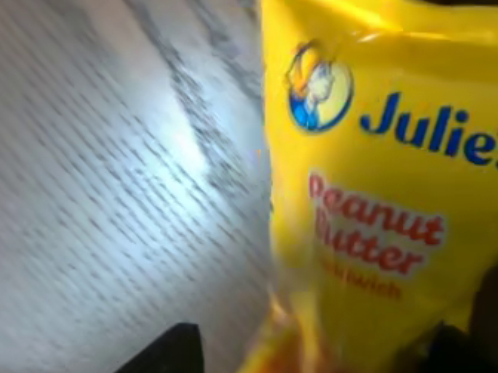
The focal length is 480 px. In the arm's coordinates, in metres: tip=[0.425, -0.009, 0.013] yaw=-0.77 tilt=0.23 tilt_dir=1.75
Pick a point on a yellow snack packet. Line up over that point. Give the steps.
Yellow snack packet: at (448, 110)
Spot straight below the gripper: (325, 289)
Offset right in the picture ≈ 0.021 m
Offset up in the picture ≈ 0.050 m
Picture right, in the arm's axes = (cos(yaw), sin(yaw)) = (cos(-0.77), sin(-0.77)) = (0.718, -0.696)
Picture up, in the arm's axes = (-sin(yaw), cos(yaw)) = (0.696, 0.718)
Move = offset right · picture right + offset up · picture up = 0.021 · (0.718, -0.696) + 0.050 · (0.696, 0.718) = (0.050, 0.021) m
Goal = tip + move = (0.425, -0.009) + (0.050, 0.021) = (0.475, 0.012) m
Distance to move = √(0.050² + 0.021²) = 0.054 m
Lined up before moving (within 0.02 m)? 0.054 ≥ 0.02, so no
